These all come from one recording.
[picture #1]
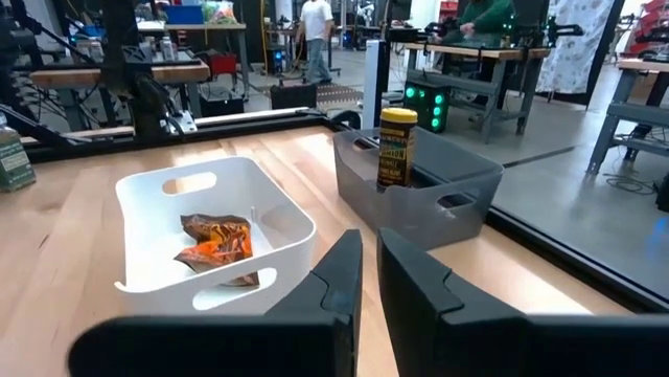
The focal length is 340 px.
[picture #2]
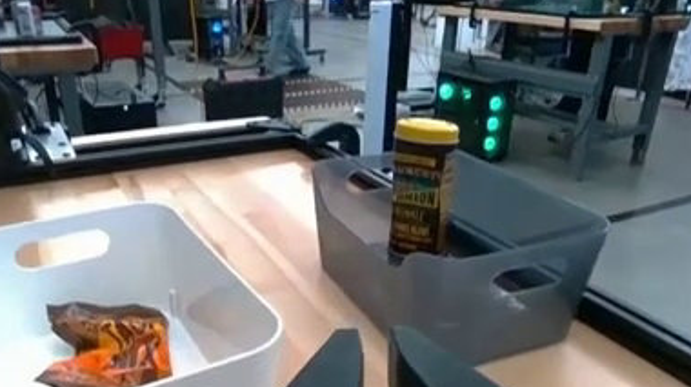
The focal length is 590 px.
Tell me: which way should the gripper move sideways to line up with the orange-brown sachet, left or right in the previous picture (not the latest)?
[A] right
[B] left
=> [B]
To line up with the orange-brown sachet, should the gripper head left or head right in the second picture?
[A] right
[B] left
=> [B]
